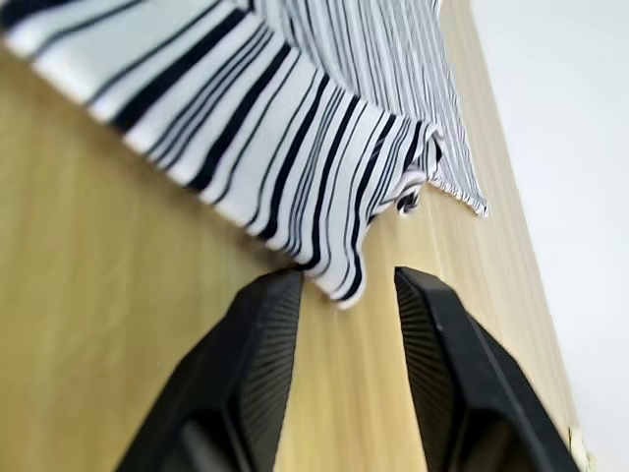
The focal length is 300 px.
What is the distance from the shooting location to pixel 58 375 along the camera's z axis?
73 millimetres

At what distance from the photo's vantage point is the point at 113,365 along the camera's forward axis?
7.9cm

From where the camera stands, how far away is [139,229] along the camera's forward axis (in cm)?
8.7

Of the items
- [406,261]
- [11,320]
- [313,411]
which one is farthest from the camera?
[406,261]

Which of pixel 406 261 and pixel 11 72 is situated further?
pixel 406 261

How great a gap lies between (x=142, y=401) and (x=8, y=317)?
0.122ft

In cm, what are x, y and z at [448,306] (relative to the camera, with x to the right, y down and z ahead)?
(3.0, 1.2, 6.9)

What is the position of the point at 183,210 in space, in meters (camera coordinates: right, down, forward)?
(-0.043, -0.013, 0.095)

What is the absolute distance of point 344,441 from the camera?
12.5cm

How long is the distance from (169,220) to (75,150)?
0.031m

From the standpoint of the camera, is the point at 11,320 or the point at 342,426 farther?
the point at 342,426

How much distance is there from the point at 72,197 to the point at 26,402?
0.169ft

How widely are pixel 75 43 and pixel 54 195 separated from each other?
43 millimetres

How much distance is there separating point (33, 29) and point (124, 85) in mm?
23

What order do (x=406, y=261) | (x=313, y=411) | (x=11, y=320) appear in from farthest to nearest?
1. (x=406, y=261)
2. (x=313, y=411)
3. (x=11, y=320)

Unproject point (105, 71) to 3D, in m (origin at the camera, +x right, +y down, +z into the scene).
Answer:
(-0.062, -0.053, 0.086)

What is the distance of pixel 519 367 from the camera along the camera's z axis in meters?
0.061

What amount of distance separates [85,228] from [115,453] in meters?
0.059

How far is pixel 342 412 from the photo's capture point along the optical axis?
127 millimetres

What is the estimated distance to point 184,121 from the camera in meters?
0.097

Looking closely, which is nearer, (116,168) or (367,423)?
(116,168)

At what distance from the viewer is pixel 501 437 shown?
0.052 m

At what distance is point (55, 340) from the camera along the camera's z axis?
73 millimetres
